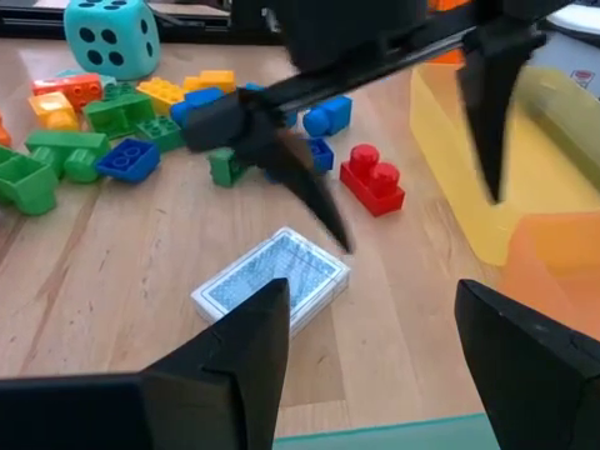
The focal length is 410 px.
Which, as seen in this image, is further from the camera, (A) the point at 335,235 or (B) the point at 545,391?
(A) the point at 335,235

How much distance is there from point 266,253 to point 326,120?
7.31 inches

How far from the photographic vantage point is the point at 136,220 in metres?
0.34

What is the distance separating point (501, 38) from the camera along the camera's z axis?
0.539 feet

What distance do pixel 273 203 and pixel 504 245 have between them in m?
0.19

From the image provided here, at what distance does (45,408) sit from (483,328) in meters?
0.08

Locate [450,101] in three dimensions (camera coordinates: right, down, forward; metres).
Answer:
(0.177, -0.144, 0.458)

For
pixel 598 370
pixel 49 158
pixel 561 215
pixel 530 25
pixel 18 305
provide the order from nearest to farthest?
pixel 598 370 → pixel 530 25 → pixel 561 215 → pixel 18 305 → pixel 49 158

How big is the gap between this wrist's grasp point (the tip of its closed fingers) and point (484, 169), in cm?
12.8

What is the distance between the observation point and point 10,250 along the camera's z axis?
0.32 m

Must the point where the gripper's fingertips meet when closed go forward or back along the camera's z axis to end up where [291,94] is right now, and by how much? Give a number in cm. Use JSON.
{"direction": "forward", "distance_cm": 8.8}

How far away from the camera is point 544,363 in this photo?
6.4 cm

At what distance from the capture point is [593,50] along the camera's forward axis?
1.62 metres

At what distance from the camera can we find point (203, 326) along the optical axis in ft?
0.91

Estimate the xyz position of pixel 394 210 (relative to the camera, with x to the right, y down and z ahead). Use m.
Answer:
(0.085, -0.013, 0.357)

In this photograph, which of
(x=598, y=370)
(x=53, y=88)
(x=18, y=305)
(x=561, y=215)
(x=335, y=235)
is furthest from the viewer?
(x=53, y=88)

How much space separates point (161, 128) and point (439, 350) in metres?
0.33

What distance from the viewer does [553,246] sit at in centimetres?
28.2

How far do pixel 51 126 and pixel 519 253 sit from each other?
0.42 metres

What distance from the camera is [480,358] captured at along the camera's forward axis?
8.7 cm

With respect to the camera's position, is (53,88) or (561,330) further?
(53,88)

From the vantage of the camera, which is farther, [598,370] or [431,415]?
[431,415]

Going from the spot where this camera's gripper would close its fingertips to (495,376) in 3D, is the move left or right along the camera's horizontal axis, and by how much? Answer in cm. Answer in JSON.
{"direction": "right", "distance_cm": 2.0}

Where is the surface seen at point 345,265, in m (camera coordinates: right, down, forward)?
(0.036, 0.032, 0.314)

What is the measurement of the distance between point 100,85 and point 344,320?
1.210 ft

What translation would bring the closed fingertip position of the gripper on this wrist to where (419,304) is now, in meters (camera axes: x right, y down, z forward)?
(0.066, 0.039, 0.180)

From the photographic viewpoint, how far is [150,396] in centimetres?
4.2
